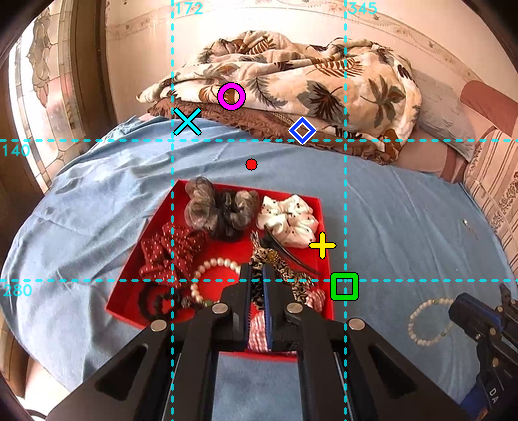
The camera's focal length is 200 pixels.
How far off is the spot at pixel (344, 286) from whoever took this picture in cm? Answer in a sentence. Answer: It's roughly 23.5 centimetres from the lens.
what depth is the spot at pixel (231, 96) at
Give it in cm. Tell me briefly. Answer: About 46.6 centimetres.
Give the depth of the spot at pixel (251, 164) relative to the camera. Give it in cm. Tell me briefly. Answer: 42.1 centimetres, roughly.
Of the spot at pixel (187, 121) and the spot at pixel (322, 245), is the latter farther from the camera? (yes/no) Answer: no
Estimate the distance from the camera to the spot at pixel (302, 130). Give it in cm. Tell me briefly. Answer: About 49.8 centimetres.
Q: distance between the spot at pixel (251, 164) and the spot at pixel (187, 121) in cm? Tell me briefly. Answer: approx 27.1 centimetres
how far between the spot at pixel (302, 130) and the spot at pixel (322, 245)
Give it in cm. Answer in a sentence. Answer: That's roughly 37.2 centimetres.
